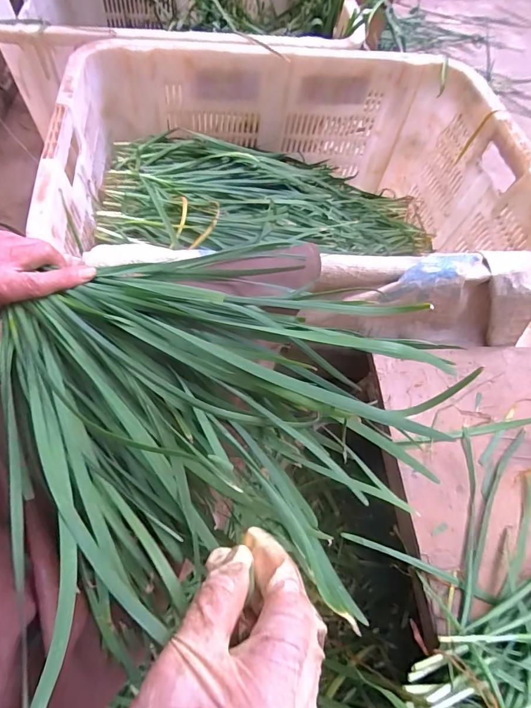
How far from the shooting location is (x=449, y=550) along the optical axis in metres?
0.416

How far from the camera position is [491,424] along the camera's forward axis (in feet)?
1.599

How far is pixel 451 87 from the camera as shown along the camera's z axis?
27.90 inches

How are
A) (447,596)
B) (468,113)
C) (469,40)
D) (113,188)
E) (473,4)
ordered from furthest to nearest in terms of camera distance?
(473,4)
(469,40)
(468,113)
(113,188)
(447,596)

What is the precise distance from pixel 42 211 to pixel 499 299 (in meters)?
0.536

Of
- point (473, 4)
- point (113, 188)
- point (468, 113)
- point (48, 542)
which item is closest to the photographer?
point (48, 542)

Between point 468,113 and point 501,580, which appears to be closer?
point 501,580

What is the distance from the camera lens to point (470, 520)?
43.4cm

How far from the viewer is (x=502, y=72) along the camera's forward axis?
140.4cm

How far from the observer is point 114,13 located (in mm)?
927

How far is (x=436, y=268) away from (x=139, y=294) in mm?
331

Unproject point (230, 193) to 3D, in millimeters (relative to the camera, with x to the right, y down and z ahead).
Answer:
(-64, -281, 681)

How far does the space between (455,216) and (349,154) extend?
26.6 cm

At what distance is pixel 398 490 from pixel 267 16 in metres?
1.161

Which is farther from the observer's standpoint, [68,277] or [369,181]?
[369,181]

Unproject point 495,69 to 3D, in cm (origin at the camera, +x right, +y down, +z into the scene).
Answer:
(80.3, -101.1, 142.8)

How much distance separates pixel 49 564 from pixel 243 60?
2.459 ft

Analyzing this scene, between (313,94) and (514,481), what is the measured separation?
697 millimetres

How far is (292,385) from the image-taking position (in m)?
0.263

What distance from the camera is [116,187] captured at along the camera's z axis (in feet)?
2.078

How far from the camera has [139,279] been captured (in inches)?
13.35

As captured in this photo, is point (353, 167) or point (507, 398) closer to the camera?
point (507, 398)

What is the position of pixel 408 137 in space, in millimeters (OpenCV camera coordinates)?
(286, -447, 824)
